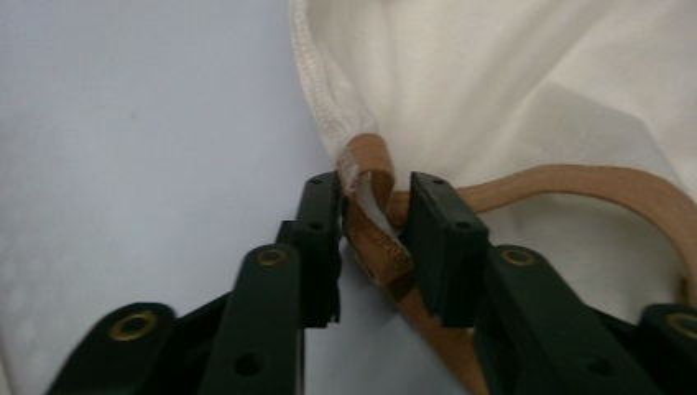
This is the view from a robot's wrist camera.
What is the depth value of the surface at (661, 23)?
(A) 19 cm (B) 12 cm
B

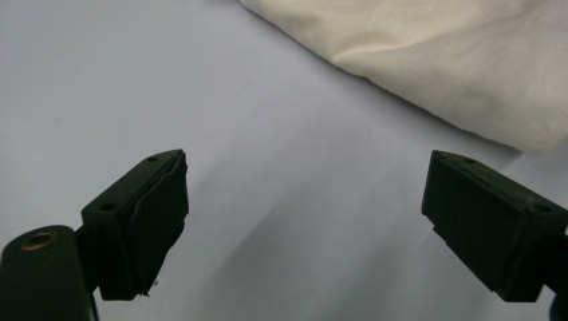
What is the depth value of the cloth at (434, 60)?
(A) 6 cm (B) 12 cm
B

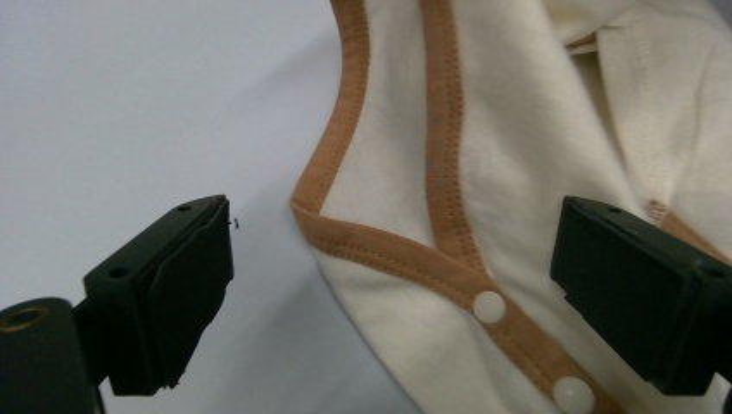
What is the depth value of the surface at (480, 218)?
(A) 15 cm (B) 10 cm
B

